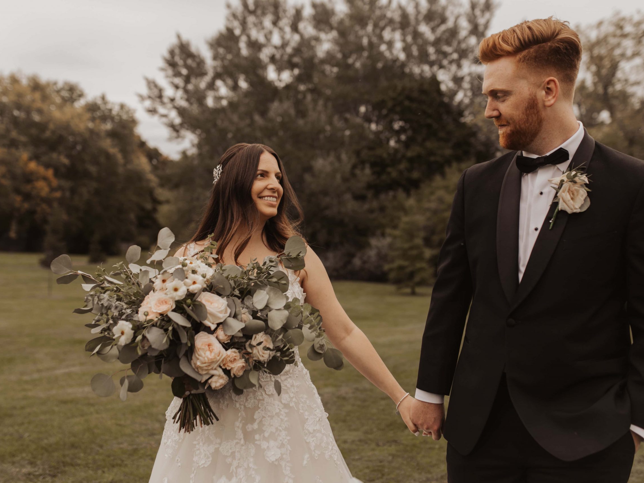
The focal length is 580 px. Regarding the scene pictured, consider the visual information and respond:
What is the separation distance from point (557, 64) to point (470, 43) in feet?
107

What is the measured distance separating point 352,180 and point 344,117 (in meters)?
4.75

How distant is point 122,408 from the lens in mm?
7784

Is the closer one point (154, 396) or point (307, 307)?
point (307, 307)

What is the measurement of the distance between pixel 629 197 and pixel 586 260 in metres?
0.29

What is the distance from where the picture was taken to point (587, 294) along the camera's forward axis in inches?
87.5

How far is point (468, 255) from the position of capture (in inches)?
101

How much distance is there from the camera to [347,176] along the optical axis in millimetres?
27207

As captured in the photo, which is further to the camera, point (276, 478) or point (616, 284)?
point (276, 478)

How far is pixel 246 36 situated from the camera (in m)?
32.3

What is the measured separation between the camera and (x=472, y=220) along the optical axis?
253cm

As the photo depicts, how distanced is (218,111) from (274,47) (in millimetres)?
5319

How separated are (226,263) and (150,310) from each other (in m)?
0.87

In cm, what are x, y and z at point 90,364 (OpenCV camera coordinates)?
(-430, 227, 1066)

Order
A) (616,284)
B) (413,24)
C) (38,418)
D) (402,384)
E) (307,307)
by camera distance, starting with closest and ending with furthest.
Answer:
1. (616,284)
2. (307,307)
3. (38,418)
4. (402,384)
5. (413,24)

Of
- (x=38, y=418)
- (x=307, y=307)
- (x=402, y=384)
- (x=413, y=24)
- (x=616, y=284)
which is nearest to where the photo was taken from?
(x=616, y=284)

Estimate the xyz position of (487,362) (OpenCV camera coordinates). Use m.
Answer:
(0.69, 0.50, 2.42)

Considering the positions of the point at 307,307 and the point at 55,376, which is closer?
the point at 307,307

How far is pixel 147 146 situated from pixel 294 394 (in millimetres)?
61456

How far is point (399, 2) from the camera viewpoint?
31671 millimetres

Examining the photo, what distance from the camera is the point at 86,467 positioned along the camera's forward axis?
5.71 metres

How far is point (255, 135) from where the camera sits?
92.1 ft

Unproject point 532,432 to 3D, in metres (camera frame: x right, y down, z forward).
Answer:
(0.81, 0.74, 2.23)
